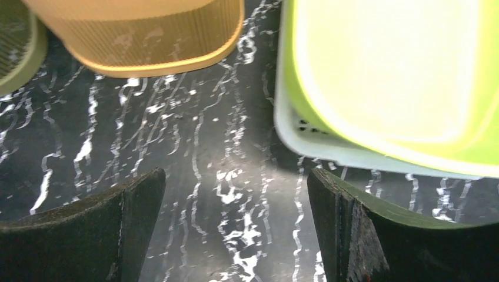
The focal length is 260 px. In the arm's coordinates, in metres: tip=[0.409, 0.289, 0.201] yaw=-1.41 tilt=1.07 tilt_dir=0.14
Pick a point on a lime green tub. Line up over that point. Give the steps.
Lime green tub: pixel (392, 60)
Going straight down, the gripper lands at: (236, 184)
Error right in the image ≈ 0.171 m
Error up in the image ≈ 0.131 m
Image right, in the arm's axes = (cos(yaw), sin(yaw)) = (cos(-1.41), sin(-1.41)) = (0.160, -0.987)
Image up, in the arm's axes = (-sin(yaw), cos(yaw)) = (0.987, 0.160)
Move = error right * image right + error up * image up = 0.171 * (0.160, -0.987) + 0.131 * (0.987, 0.160) = (0.157, -0.148) m
Target = tip + move = (0.409, 0.289) + (0.157, -0.148) = (0.566, 0.141) m
Distance to move = sqrt(0.157^2 + (-0.148)^2) = 0.216 m
Lined up to begin with (within 0.02 m)? 0.216 >= 0.02, so no
